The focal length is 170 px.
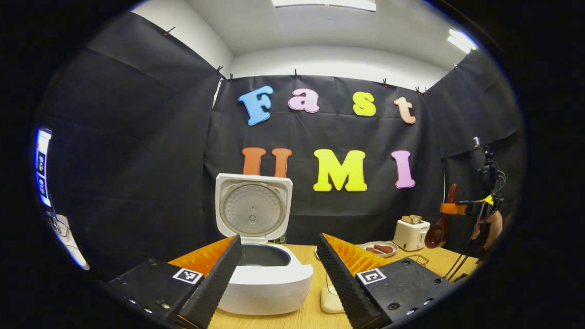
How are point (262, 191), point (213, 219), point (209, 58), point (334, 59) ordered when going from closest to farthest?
point (262, 191) → point (213, 219) → point (209, 58) → point (334, 59)

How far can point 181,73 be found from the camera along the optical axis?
643 mm

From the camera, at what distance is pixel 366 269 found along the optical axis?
74mm

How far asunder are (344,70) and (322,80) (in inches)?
21.47

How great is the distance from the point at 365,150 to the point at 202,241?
48.56 inches

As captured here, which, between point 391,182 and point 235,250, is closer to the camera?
point 235,250

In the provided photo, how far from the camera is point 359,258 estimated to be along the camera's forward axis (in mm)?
91

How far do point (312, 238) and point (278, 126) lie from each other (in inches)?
31.72

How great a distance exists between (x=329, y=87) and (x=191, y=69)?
38.23 inches

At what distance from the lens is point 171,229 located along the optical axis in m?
0.629

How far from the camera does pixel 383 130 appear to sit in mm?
953

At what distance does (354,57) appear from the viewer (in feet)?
4.605

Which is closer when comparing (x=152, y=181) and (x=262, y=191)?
(x=262, y=191)

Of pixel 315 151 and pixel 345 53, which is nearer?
pixel 315 151

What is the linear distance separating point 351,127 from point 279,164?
53.4cm

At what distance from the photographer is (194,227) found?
2.553ft

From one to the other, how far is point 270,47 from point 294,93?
1.278 m

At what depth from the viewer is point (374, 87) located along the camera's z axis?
103.3 cm

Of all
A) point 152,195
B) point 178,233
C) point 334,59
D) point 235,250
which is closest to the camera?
point 235,250

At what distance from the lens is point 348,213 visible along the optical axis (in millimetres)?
867

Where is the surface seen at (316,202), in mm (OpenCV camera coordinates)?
(141, 248, 900)

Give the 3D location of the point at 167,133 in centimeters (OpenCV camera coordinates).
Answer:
(-65.3, -18.5, 65.1)

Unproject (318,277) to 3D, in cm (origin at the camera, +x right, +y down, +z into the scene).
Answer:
(9.3, 42.7, 41.6)
